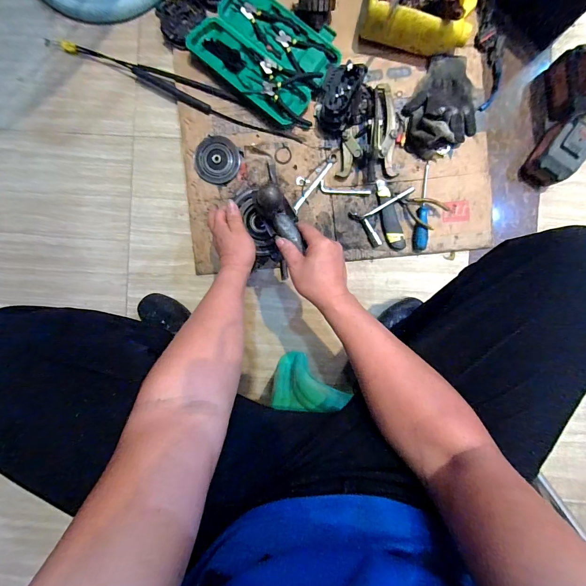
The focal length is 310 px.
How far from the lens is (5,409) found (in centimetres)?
29.0

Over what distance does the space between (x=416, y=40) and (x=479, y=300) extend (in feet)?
1.970

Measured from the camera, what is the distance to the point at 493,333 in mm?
351

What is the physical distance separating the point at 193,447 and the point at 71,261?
70.7 cm

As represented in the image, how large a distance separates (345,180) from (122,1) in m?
0.681

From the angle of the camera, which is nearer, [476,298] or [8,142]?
[476,298]

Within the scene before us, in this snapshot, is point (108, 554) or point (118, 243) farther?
point (118, 243)

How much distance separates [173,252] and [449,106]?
0.710 meters

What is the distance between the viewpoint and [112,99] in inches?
29.25

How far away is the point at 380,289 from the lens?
0.726 metres

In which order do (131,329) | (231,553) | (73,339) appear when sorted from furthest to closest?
(131,329)
(73,339)
(231,553)

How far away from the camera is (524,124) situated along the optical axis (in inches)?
27.63

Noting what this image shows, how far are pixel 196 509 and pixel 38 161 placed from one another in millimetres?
905

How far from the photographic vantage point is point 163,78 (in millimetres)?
722

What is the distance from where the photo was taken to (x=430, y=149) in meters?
0.694

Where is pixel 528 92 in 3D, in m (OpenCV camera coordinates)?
(0.535, -0.456, 0.698)

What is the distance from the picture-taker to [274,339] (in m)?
0.734

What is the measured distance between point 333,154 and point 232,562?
0.724 m

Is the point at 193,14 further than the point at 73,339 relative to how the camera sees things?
Yes

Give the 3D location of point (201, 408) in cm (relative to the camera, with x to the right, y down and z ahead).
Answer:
(-9.1, 11.4, 30.2)

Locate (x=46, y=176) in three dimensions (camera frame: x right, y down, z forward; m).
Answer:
(-0.613, -0.290, 0.761)

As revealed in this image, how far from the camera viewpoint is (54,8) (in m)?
0.741

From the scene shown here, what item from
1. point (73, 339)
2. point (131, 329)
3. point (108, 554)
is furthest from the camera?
point (131, 329)
